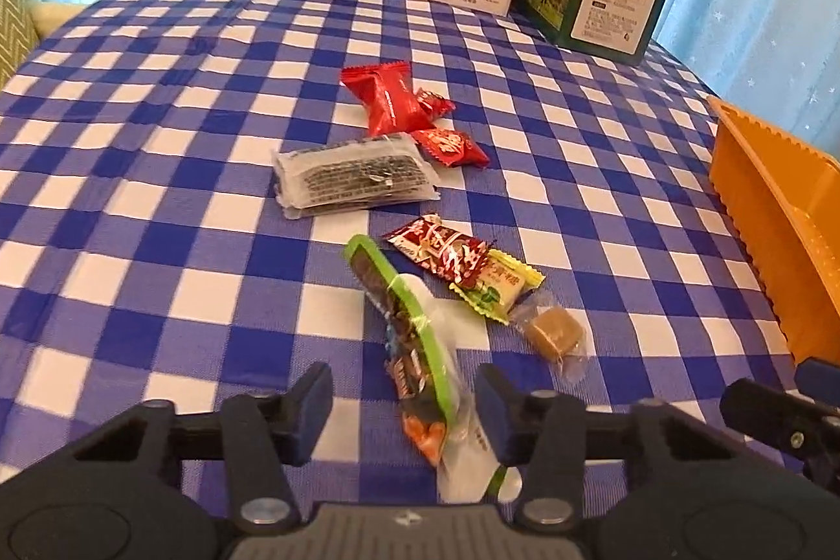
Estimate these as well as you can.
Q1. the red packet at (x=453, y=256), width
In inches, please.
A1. ~0.9 in

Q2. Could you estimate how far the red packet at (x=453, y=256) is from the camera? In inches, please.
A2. ~9.0 in

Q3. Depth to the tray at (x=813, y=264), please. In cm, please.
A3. ~20.5 cm

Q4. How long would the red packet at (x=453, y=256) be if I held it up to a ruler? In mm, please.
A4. ~44 mm

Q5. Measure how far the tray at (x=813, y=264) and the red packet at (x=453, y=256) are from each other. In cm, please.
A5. ~21.6 cm

